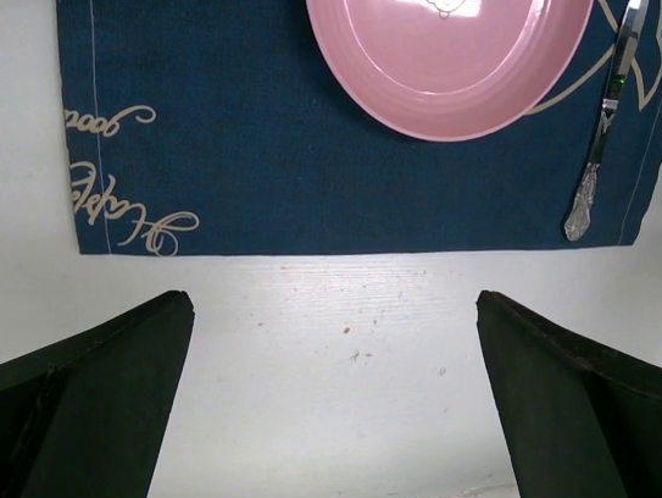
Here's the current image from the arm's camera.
How much farther from the viewer is the surface at (x=279, y=363) than the surface at (x=93, y=175), in inches? -> 3.5 inches
How much farther from the viewer is the surface at (x=627, y=223) than the surface at (x=53, y=228), in inches? -> 4.5 inches
How much farther from the viewer is the surface at (x=366, y=320) than the surface at (x=149, y=220), in inches? -> 3.0 inches
From the viewpoint of this shot, is the plate @ (x=446, y=34) under 20 inches away? -> yes
Could you estimate how far the surface at (x=213, y=204) is from the camera, in inches? -> 12.7 inches
Find the real distance, not the image one, between the surface at (x=627, y=223) and the plate @ (x=446, y=34). I need it in inches. -> 9.8 inches
Distance of the surface at (x=149, y=220) relative to the surface at (x=53, y=228), in inches? -> 2.3 inches
